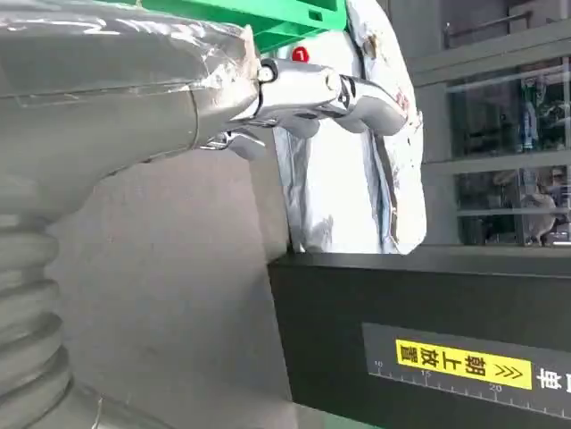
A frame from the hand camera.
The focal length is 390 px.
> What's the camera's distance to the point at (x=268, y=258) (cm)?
35cm
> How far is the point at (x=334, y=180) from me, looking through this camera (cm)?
38cm
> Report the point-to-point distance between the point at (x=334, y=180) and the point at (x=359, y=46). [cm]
17cm
